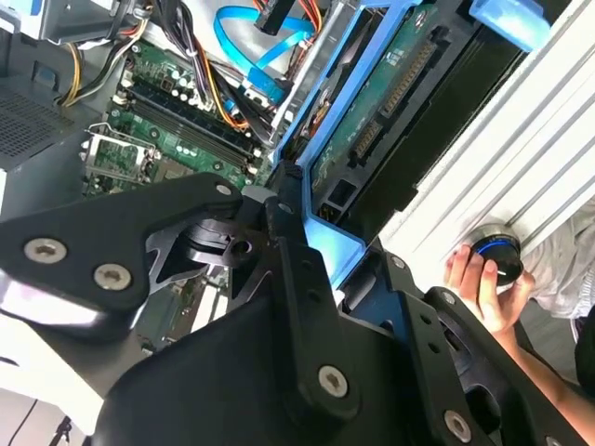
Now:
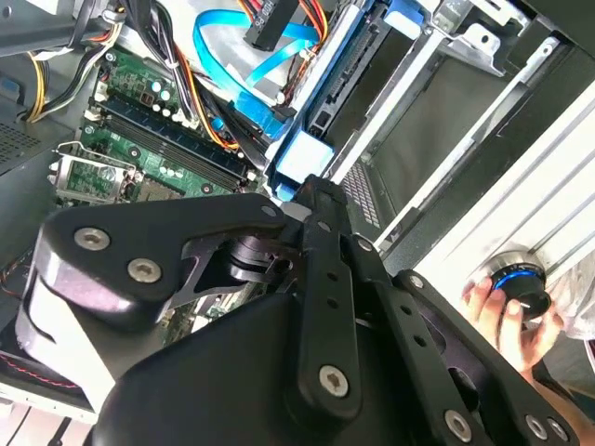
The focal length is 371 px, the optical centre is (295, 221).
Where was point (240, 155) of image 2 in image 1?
[247, 135]
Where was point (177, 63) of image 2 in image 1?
[196, 52]
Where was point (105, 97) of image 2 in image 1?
[131, 83]
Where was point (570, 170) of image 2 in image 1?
[538, 149]
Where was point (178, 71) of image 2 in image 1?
[197, 58]
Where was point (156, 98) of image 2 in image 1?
[175, 85]
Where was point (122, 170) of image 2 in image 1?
[143, 149]
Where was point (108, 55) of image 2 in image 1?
[134, 47]
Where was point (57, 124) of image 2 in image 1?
[87, 109]
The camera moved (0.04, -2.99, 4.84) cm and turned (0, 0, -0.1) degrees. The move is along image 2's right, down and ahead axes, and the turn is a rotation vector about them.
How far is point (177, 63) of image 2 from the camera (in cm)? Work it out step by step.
In image 1: (196, 52)
Lens distortion: small
Corrected for the turn = (196, 52) rotated by (0, 0, 0.1) degrees = (196, 52)
Parallax in x = 196 - 177 = 19 px
Pixels from centre = 196 - 295 = -99 px
Depth = (focal length * move right - pixels from centre * move ahead) / parallax = (371 * 0.04 - (-99) * 4.84) / 19 = (14.84 - (-479.16)) / 19 = 494 / 19 = 26.0 cm
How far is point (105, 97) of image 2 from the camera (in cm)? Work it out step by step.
In image 1: (131, 83)
Lens distortion: small
Corrected for the turn = (131, 83) rotated by (0, 0, 0.1) degrees = (131, 83)
Parallax in x = 131 - 105 = 26 px
Pixels from centre = 131 - 295 = -164 px
Depth = (focal length * move right - pixels from centre * move ahead) / parallax = (371 * 0.04 - (-164) * 4.84) / 26 = (14.84 - (-793.76)) / 26 = 808.6 / 26 = 31.1 cm
